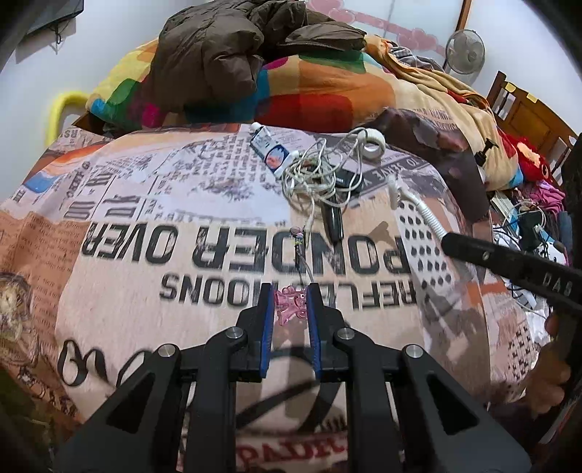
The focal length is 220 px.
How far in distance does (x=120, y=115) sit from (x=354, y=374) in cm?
64.1

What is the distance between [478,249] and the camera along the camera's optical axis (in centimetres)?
10.6

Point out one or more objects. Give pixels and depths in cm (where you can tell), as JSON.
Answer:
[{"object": "newsprint-patterned bed cover", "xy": [146, 203], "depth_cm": 19.2}, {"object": "pink translucent trinket", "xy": [291, 305], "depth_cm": 12.0}, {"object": "black marker", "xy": [332, 220], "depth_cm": 19.5}, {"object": "thin beaded strand", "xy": [301, 247]}, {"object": "white disposable razor", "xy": [418, 207]}, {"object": "toothpaste tube", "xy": [271, 152], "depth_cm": 23.4}]

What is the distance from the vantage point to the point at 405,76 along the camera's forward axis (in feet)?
1.401

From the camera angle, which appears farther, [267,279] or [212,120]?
[212,120]

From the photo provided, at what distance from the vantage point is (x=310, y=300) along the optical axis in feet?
0.332

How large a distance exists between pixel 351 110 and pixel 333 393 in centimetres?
39.3

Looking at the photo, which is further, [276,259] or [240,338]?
[276,259]

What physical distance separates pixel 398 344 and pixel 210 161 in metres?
0.257

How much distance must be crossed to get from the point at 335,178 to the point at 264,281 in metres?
0.121

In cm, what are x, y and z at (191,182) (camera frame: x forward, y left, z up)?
(21.2, 10.5, 5.4)

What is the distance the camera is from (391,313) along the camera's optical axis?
0.509 feet

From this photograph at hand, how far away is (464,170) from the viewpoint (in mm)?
309

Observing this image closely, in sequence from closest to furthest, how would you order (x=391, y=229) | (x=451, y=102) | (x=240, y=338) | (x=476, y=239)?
(x=240, y=338), (x=476, y=239), (x=391, y=229), (x=451, y=102)

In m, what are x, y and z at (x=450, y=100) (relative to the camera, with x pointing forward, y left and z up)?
(0.400, -0.423, 0.358)

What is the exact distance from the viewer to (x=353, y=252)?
0.184 m

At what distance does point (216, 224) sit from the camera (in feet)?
0.607

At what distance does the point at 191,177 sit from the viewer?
0.710 feet
